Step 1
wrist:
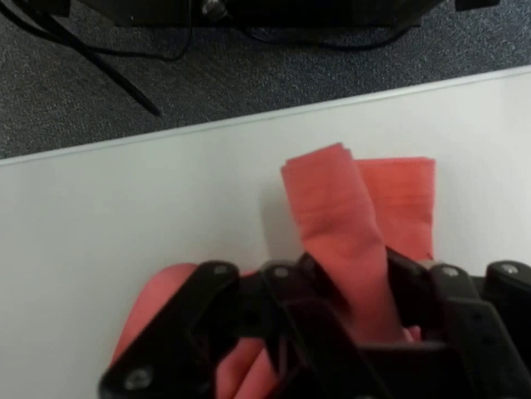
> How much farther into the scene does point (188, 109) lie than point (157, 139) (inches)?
29.7 inches
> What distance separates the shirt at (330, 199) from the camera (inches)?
5.8 inches
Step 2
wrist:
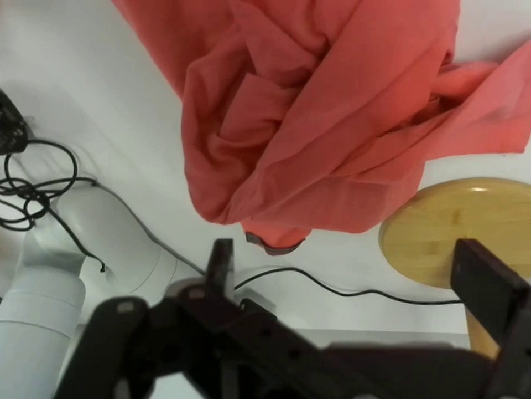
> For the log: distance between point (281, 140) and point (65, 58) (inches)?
8.6 inches
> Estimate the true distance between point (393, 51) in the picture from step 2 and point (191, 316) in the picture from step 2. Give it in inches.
7.4 inches
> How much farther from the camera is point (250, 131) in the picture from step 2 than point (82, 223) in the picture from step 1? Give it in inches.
2.3 inches
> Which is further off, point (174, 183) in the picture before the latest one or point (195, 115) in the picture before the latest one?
point (195, 115) in the picture before the latest one
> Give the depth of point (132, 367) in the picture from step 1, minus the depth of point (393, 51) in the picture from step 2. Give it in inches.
-5.5 inches
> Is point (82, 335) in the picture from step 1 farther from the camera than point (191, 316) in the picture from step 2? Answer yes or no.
yes
